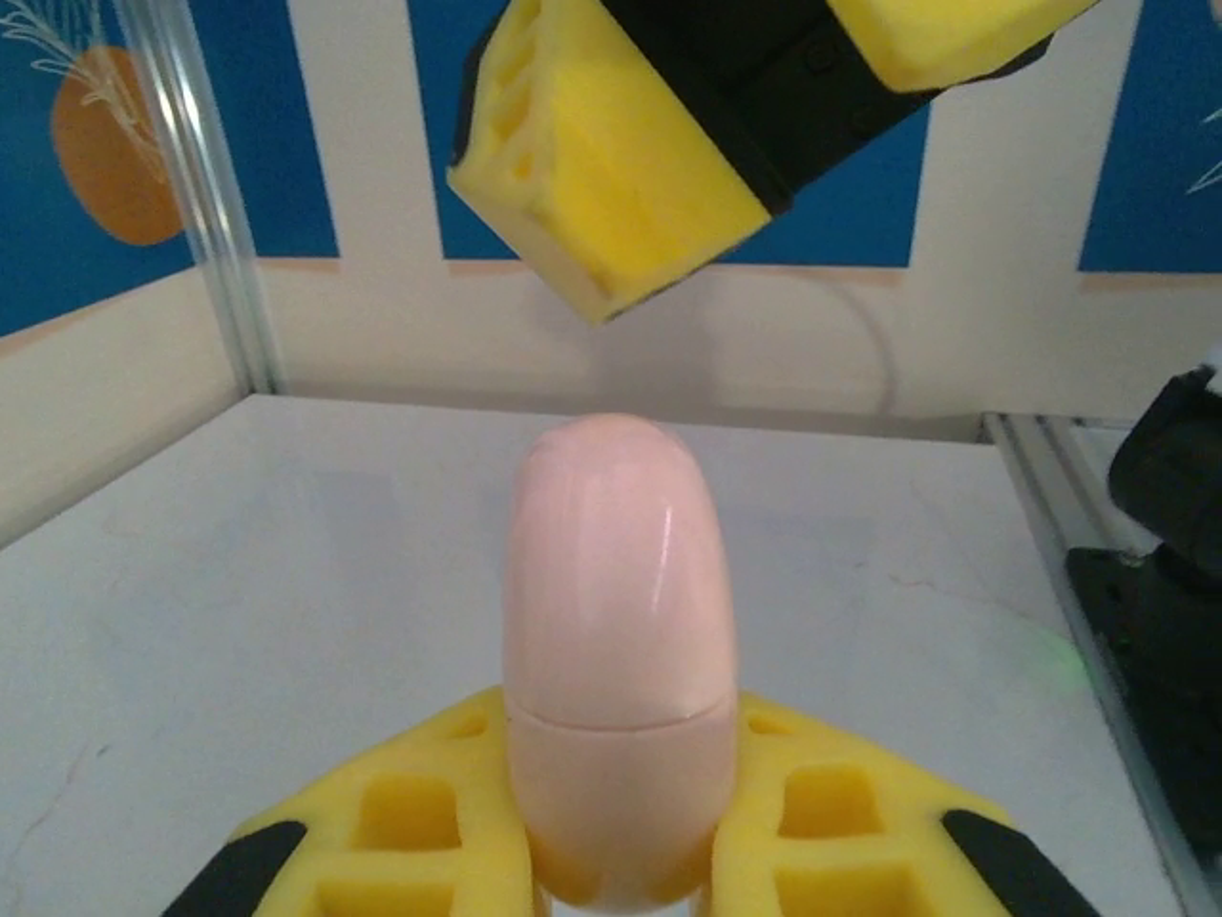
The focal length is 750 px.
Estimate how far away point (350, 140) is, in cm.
68.1
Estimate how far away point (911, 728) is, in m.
0.359
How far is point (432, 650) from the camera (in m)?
0.424
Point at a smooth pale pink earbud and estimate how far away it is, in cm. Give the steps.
Pixel: (621, 654)
Edge pixels: (505, 662), (736, 662)
Apparent size = 736 − 505 = 231 px
Actual size ≈ 1.9 cm
Depth = focal length × actual size / apparent size = 750 × 1.9 / 231 = 6.2 cm
